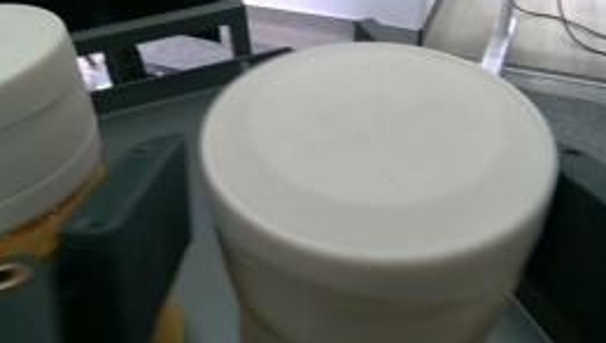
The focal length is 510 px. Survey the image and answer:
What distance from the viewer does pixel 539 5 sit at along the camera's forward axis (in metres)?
2.07

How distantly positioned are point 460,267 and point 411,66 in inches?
1.60

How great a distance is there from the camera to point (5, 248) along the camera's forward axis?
0.390 ft

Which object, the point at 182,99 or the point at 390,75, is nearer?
the point at 390,75

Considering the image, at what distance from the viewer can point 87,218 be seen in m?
0.07

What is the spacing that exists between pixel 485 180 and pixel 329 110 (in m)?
0.03

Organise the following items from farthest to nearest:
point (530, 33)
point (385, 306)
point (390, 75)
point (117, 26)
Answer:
point (530, 33)
point (117, 26)
point (390, 75)
point (385, 306)

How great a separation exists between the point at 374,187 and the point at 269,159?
0.052 ft

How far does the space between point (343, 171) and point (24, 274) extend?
0.04 m

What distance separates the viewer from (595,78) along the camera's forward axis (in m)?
1.69

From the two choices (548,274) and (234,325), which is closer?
(548,274)

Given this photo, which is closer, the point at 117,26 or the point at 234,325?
the point at 234,325

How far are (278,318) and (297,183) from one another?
21mm

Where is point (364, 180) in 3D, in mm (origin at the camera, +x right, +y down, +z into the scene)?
(9, 1, 73)

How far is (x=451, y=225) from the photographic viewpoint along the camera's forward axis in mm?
68

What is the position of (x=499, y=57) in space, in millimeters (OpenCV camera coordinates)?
(701, -407, 1779)

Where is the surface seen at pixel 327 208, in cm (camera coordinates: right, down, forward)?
(0.3, 0.5, 6.9)

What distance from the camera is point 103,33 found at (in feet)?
0.99

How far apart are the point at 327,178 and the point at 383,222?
11 mm

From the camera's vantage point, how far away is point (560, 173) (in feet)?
0.27

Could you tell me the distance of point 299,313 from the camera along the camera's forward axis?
73 mm

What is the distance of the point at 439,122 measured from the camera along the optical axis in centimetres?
8.1

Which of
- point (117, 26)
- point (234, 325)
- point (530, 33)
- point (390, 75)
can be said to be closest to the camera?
point (390, 75)
